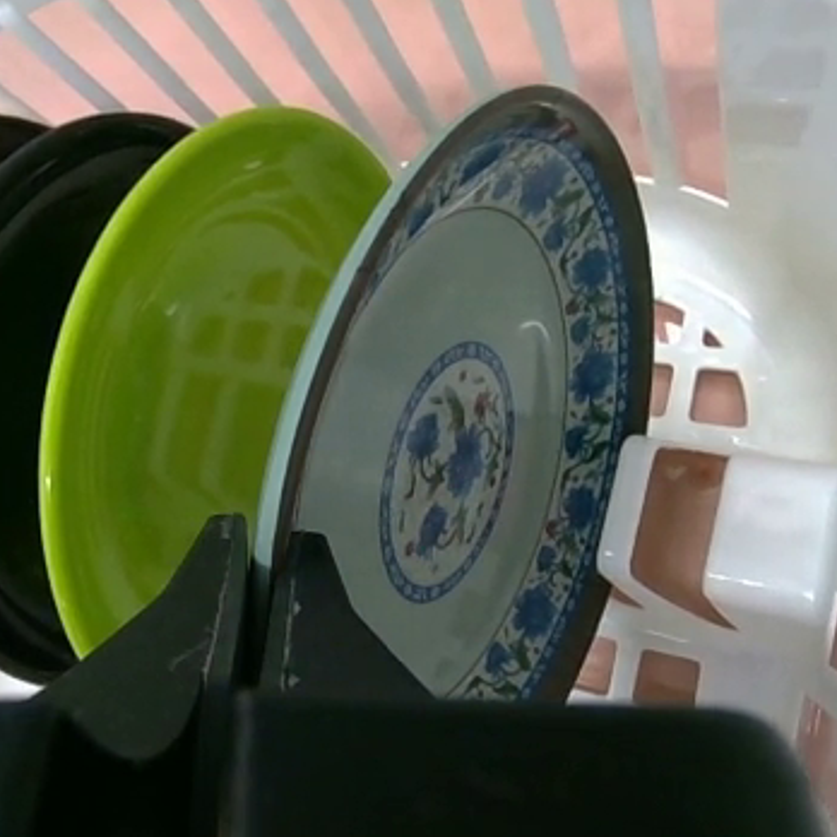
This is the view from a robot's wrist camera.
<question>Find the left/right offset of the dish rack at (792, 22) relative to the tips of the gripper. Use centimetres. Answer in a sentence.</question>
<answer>Relative to the jaws, the side-to-side position of the dish rack at (792, 22) is 8.9 centimetres right.</answer>
